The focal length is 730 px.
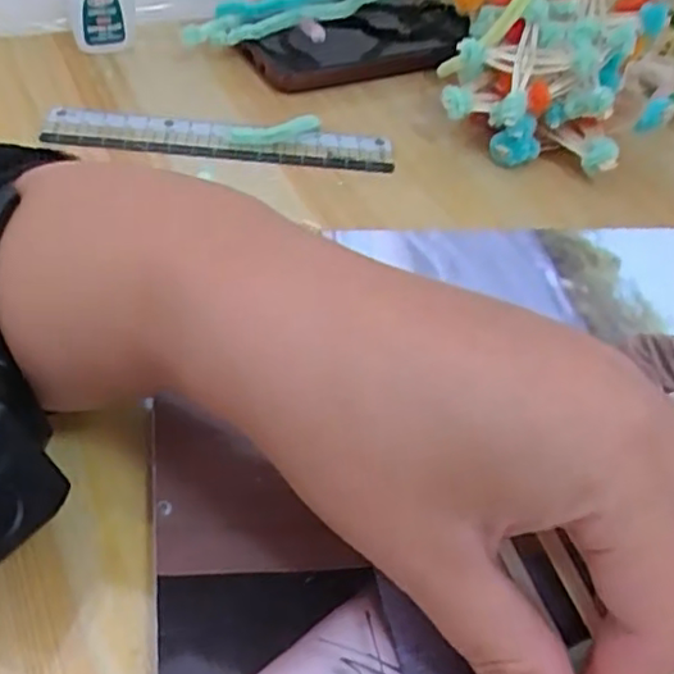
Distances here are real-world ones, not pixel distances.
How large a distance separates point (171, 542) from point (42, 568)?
0.036m

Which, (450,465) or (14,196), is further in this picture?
(14,196)

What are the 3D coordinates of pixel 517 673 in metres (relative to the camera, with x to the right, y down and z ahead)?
(0.040, 0.074, 0.158)

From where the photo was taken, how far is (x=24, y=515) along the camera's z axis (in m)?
0.161

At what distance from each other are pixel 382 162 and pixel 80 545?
22.5cm

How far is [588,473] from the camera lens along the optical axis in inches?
5.44

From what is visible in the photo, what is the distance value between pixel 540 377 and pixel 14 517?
4.62 inches

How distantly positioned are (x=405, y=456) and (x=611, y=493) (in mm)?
39

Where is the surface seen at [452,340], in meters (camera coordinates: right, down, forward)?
(0.023, 0.001, 0.146)

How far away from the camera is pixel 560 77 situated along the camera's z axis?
0.348 m

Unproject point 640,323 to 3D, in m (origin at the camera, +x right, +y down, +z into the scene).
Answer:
(0.111, -0.004, 0.279)

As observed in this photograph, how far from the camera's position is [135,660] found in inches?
6.85

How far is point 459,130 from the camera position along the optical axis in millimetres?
377

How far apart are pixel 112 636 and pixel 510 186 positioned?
26.7 cm

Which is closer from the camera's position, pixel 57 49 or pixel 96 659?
pixel 96 659

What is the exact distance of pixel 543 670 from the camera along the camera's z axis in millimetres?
158

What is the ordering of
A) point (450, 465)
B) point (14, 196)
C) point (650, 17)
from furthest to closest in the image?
point (650, 17) → point (14, 196) → point (450, 465)

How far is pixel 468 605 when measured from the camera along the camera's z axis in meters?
0.157

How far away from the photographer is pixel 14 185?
174 mm

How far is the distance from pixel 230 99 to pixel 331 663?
0.306 metres

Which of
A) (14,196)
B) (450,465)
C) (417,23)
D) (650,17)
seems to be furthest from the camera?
(417,23)

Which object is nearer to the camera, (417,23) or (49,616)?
(49,616)

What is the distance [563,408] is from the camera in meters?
0.140
